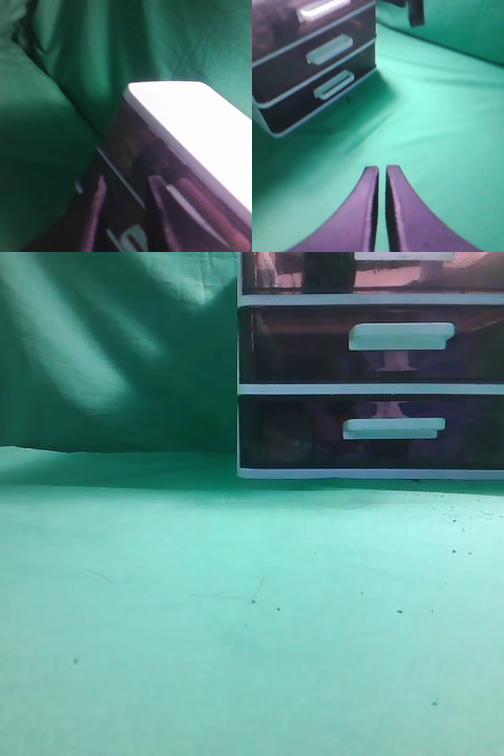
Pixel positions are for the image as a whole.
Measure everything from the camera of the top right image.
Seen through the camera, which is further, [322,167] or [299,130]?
[299,130]

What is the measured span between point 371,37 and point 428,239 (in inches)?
24.95

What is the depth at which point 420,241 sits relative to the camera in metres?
0.065

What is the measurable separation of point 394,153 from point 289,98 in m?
0.252

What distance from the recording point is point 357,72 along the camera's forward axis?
2.222 feet

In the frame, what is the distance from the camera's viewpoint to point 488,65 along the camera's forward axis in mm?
736

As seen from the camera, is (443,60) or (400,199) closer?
(400,199)

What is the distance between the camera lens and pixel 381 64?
756mm

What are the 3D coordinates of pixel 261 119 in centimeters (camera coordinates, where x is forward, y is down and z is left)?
(56.8, -1.3, 25.5)

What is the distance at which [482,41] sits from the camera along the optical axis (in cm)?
70.5

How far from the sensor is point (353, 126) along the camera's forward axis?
23.86 inches

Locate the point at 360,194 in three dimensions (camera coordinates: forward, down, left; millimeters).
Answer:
(89, 24, 6)

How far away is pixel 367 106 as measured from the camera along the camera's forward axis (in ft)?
2.125

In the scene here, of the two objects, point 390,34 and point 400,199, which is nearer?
point 400,199

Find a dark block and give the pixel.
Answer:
(416,13)

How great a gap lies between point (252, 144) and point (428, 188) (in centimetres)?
39.1

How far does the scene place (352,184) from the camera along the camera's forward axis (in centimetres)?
51.1

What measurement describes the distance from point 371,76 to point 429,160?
0.305 meters
